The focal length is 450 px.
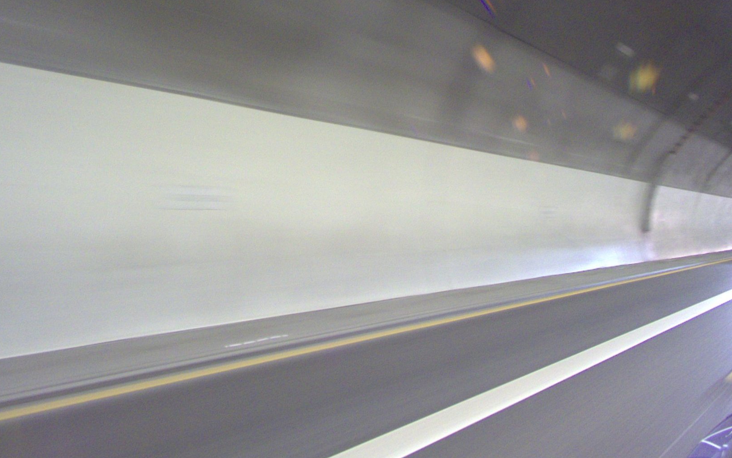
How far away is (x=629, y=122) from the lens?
1374cm

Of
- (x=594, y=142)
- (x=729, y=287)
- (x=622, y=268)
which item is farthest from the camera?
(x=622, y=268)

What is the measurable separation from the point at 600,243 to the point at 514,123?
22.3ft

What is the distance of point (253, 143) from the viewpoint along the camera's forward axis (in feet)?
21.5

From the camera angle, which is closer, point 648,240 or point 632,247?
point 632,247

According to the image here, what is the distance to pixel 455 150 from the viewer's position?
31.3 feet

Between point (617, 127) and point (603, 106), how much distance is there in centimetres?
163

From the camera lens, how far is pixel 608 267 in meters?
14.3

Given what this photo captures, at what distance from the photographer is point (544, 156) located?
11.9 m

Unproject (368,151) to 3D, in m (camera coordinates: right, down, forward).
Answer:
(0.03, -1.34, 7.98)

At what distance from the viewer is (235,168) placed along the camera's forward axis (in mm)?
6446

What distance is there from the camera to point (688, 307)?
26.3 ft

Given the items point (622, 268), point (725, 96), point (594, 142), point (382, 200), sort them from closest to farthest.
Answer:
point (382, 200) < point (594, 142) < point (622, 268) < point (725, 96)

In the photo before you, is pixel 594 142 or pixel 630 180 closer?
pixel 594 142

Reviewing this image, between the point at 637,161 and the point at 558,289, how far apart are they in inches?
358

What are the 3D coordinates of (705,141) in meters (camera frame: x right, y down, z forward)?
(13.98, -3.47, 18.66)

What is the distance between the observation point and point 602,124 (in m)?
12.9

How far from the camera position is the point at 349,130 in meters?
7.59

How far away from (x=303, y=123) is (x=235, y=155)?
122 centimetres

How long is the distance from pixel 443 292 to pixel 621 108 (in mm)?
8278

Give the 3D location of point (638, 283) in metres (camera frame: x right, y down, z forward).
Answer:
(6.62, 1.27, 11.05)

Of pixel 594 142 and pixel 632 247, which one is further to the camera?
pixel 632 247

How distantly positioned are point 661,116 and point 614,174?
2236 millimetres
